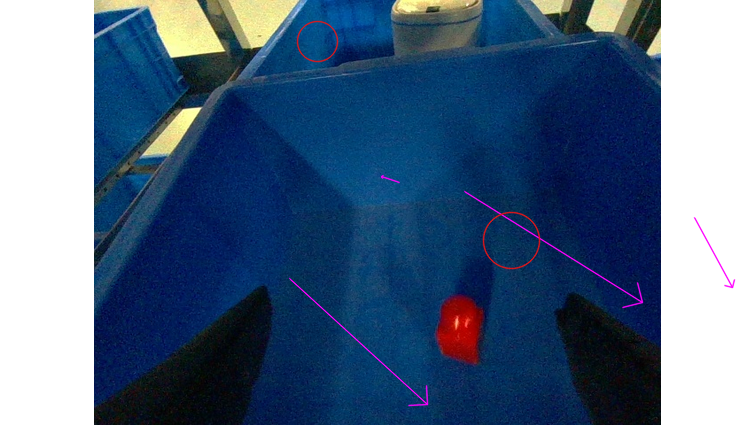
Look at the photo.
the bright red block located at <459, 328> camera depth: 10.6 inches
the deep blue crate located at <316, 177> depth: 15.8 inches
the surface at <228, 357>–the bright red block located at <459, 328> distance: 8.7 inches
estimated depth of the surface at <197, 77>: 30.6 inches
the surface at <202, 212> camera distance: 10.3 inches
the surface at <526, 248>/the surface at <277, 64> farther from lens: the surface at <277, 64>
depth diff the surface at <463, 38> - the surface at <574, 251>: 6.2 inches
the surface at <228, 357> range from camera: 3.0 inches
